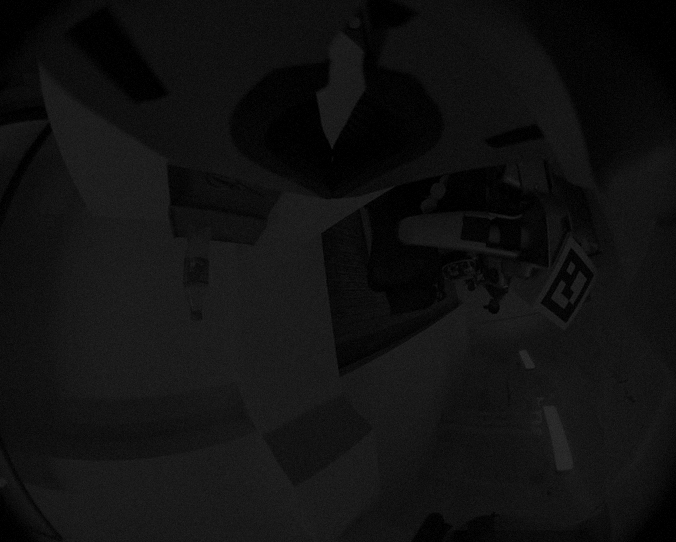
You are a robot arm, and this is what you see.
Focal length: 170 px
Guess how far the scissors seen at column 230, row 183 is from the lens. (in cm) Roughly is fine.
approximately 34 centimeters
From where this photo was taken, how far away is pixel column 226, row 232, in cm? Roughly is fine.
approximately 44 centimeters
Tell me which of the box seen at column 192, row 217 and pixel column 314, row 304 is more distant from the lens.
pixel column 314, row 304
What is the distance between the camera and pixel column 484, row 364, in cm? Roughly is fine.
approximately 321 centimeters
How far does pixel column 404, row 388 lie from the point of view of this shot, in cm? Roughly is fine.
approximately 119 centimeters
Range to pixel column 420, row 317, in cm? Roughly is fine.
approximately 206 centimeters
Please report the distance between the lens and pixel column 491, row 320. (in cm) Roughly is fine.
approximately 371 centimeters
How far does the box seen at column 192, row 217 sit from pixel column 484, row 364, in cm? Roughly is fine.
approximately 541 centimeters
